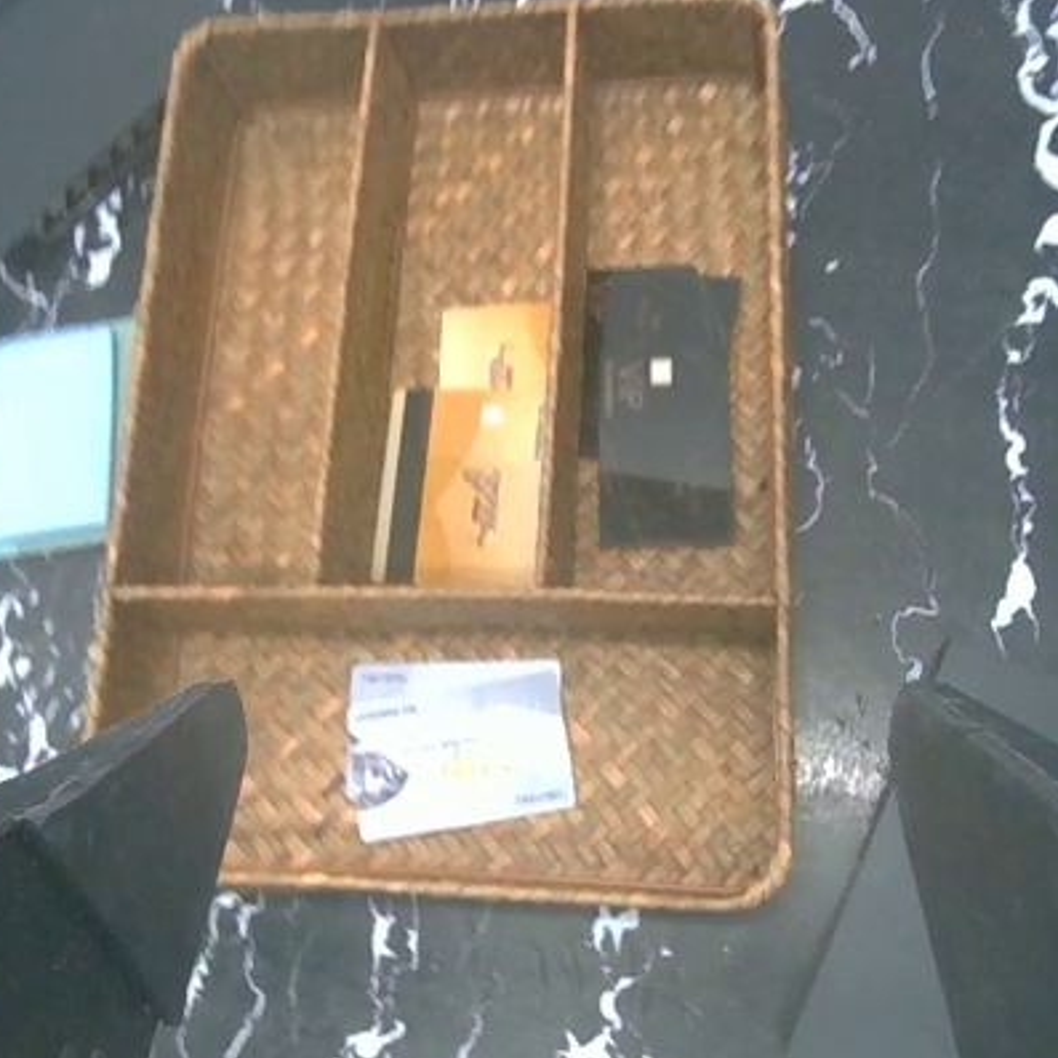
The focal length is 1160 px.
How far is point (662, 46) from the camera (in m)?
0.48
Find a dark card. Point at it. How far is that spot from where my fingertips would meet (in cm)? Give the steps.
Where the fingertips would meet: at (565, 706), depth ≈ 14.9 cm
Dark card: at (667, 307), depth ≈ 47.9 cm
Forward = object depth − fingertip depth = 47.9 − 14.9 = 33.0 cm
Right of the fingertips ≈ 3.8 cm
Down from the fingertips ≈ -12.3 cm
Total distance = √(forward² + right² + down²) = √(33.0² + 3.8² + (-12.3)²) = 35.4 cm
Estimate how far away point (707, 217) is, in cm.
48.6
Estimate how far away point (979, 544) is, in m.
0.45
